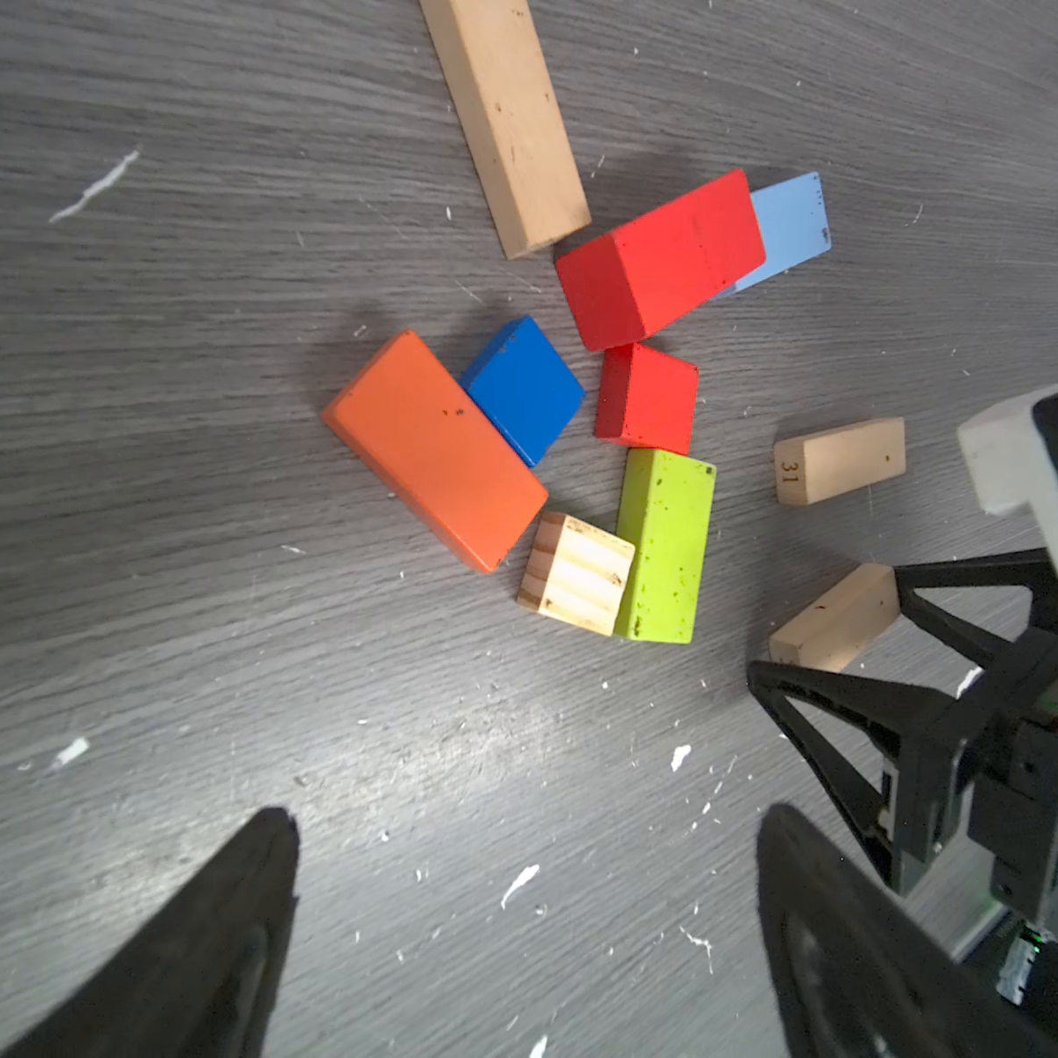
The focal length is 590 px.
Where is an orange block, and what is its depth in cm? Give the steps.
Position in the image: (402, 416)
Endpoints: (362, 370), (523, 532)
Apparent span = √((523 − 362)² + (532 − 370)²) = 228 px
Physical span ≈ 6.1 cm
Distance = focal length × physical span ÷ apparent span = 590 × 6.1 ÷ 228 = 15.8 cm
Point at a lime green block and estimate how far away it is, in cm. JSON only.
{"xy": [666, 482], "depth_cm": 20.0}
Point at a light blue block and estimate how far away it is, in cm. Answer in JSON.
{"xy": [790, 207], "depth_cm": 22.2}
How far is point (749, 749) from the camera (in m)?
0.249
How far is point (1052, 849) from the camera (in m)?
0.164
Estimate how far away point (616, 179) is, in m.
0.201
